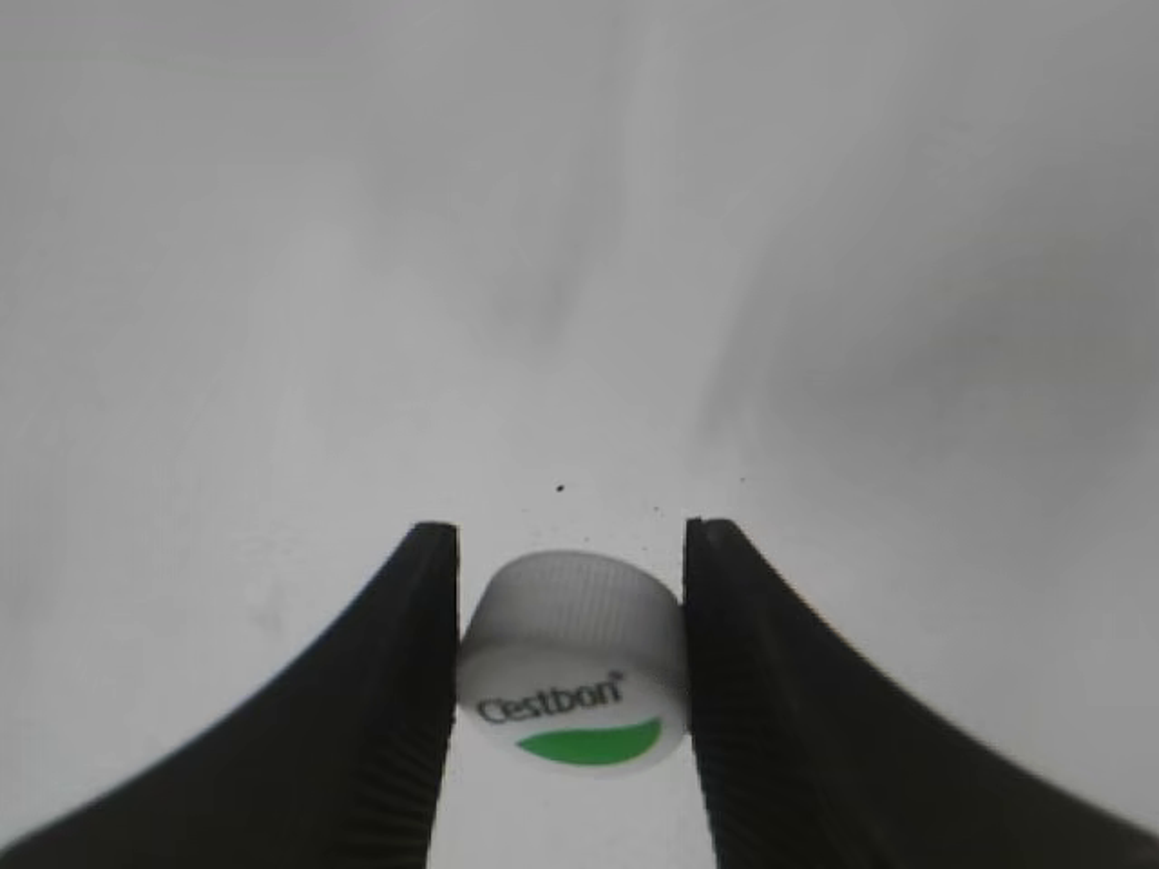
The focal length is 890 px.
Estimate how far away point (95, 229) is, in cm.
16.0
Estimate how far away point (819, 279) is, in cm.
15.2
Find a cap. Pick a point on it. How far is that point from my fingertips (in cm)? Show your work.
Where the fingertips would meet: pixel (575, 587), depth ≈ 12.1 cm
Cap: pixel (574, 661), depth ≈ 10.2 cm
Ahead = object depth - fingertip depth = 10.2 - 12.1 = -1.9 cm
Right of the fingertips ≈ 0.0 cm
Down from the fingertips ≈ 0.4 cm
Distance = √(ahead² + right² + down²) = √((-1.9)² + 0.0² + 0.4²) = 1.9 cm
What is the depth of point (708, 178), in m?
0.149
